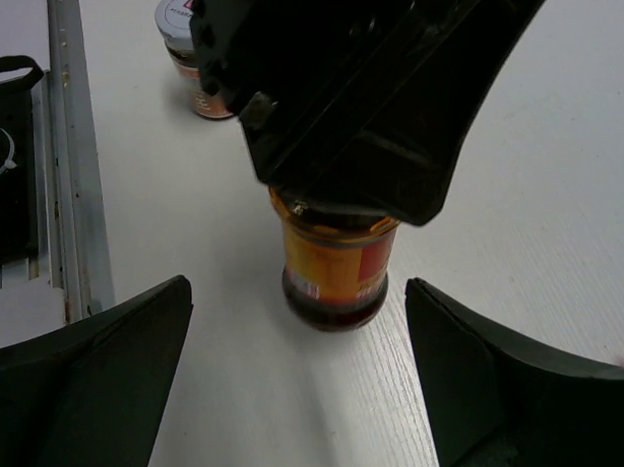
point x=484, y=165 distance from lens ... 0.36 meters
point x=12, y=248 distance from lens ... 0.33 meters
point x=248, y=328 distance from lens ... 0.30 meters
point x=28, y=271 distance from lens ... 0.33 meters
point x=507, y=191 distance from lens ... 0.34 meters
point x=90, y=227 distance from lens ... 0.35 meters
